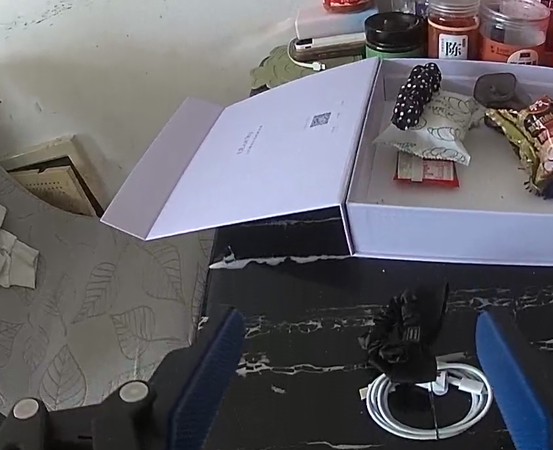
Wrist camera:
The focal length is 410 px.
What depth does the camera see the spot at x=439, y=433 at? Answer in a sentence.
The range from the camera to the spot at x=439, y=433 is 21.0 centimeters.
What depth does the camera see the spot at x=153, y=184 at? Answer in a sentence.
The range from the camera to the spot at x=153, y=184 is 44.6 centimeters.
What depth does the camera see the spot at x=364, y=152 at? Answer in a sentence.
The range from the camera to the spot at x=364, y=152 is 33.2 centimeters.
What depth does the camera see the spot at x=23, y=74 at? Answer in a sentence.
The range from the camera to the spot at x=23, y=74 is 67.5 centimeters.
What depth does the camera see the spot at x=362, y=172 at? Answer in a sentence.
The range from the camera to the spot at x=362, y=172 is 32.8 centimeters.
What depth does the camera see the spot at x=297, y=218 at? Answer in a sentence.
The range from the camera to the spot at x=297, y=218 is 36.3 centimeters.
